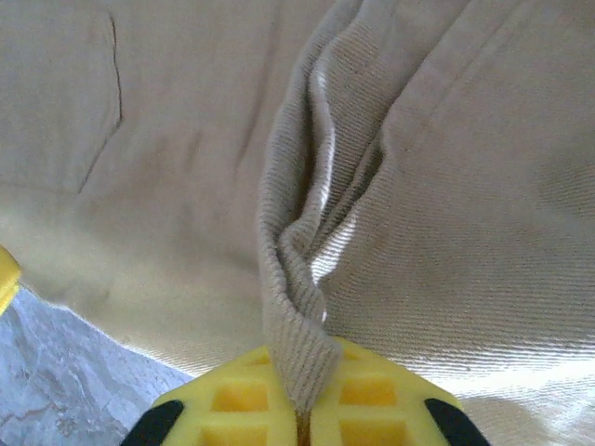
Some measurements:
[INFO] lens-to-point x=107, y=158 distance: 0.229 meters
[INFO] measured depth of the trousers located at x=447, y=233: 0.147 meters
[INFO] depth to point x=461, y=74: 0.151 meters
[INFO] point x=109, y=113 to the trousers located at x=447, y=233 dist: 0.216 meters
[INFO] camera distance point x=88, y=369 minus point x=323, y=81: 0.123 meters
[INFO] point x=106, y=250 range from camera: 0.216 meters
[INFO] point x=109, y=113 farther than point x=225, y=97 by: 0.032 meters
[INFO] point x=225, y=97 ↔ point x=107, y=158 distance: 0.090 meters
